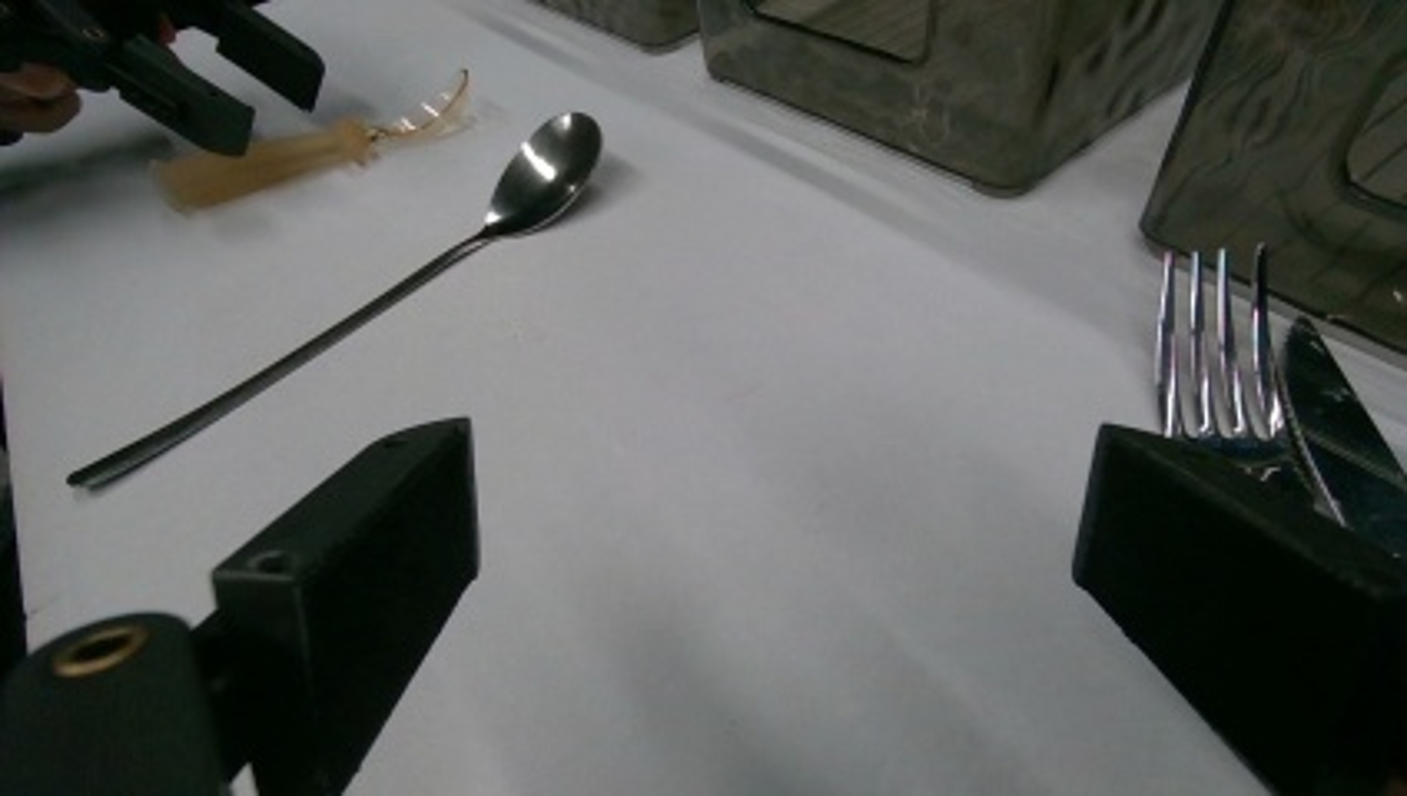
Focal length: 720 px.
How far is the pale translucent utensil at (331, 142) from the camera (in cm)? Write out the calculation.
Actual size ≈ 12.3 cm
Endpoints: (163, 193), (465, 102)
Apparent size = √((465 - 163)² + (193 - 102)²) = 315 px
Distance from the camera = focal length × actual size / apparent size = 720 × 12.3 / 315 = 28.1 cm
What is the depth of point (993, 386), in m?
0.168
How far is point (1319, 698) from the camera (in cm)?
6.3
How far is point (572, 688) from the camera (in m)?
0.137
